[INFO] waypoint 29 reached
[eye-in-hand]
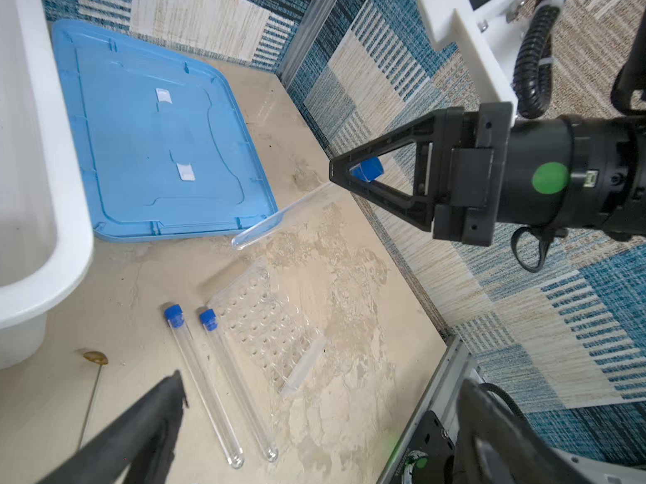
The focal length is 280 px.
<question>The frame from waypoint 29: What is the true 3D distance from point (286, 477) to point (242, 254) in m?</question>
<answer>0.243</answer>
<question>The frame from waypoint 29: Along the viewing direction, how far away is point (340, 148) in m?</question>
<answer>0.696</answer>
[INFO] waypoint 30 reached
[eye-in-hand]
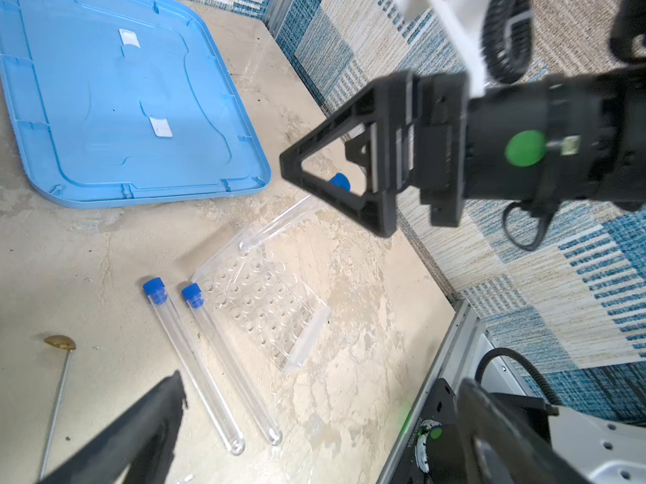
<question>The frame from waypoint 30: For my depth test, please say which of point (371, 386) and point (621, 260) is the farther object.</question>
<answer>point (621, 260)</answer>
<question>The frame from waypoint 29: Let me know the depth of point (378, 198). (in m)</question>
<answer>0.192</answer>
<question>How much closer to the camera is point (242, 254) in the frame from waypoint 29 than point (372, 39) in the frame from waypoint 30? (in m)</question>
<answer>0.149</answer>
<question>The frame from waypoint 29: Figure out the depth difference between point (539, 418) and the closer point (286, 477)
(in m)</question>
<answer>0.262</answer>
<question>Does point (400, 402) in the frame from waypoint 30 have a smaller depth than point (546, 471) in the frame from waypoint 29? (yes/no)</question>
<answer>no</answer>
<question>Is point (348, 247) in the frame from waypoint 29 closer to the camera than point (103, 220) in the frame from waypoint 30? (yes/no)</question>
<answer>no</answer>
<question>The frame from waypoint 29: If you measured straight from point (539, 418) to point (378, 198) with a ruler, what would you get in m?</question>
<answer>0.634</answer>
